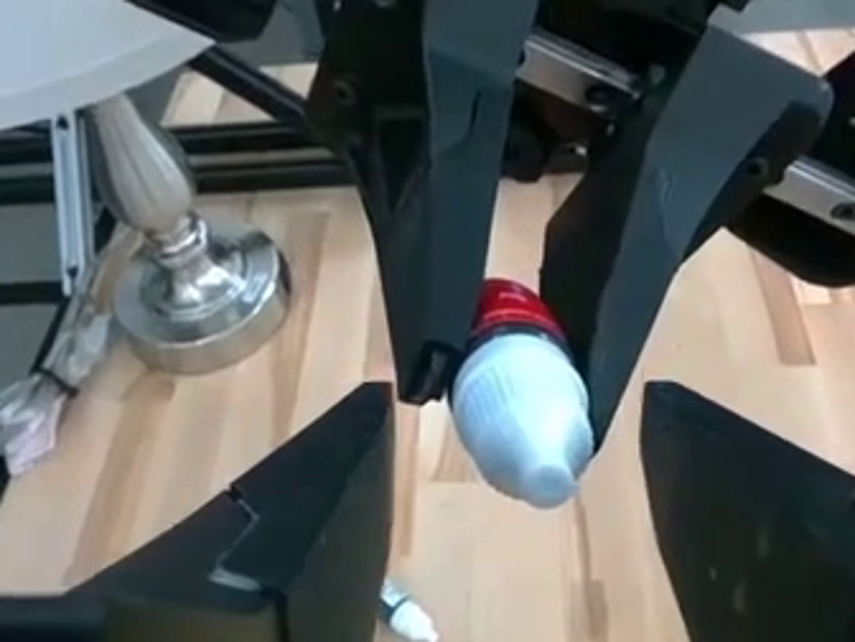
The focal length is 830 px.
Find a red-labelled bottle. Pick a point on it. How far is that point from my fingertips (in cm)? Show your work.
Where the fingertips would meet: at (534, 425), depth ≈ 10.9 cm
Red-labelled bottle: at (520, 401), depth ≈ 10.0 cm
Forward = object depth - fingertip depth = 10.0 - 10.9 = -0.9 cm
Right of the fingertips ≈ -0.3 cm
Down from the fingertips ≈ -0.4 cm
Straight-line distance = sqrt(forward^2 + right^2 + down^2) = sqrt((-0.9)^2 + (-0.3)^2 + (-0.4)^2) = 1.0 cm
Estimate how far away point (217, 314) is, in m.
0.58
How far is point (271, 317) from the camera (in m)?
0.60
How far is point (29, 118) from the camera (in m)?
0.34
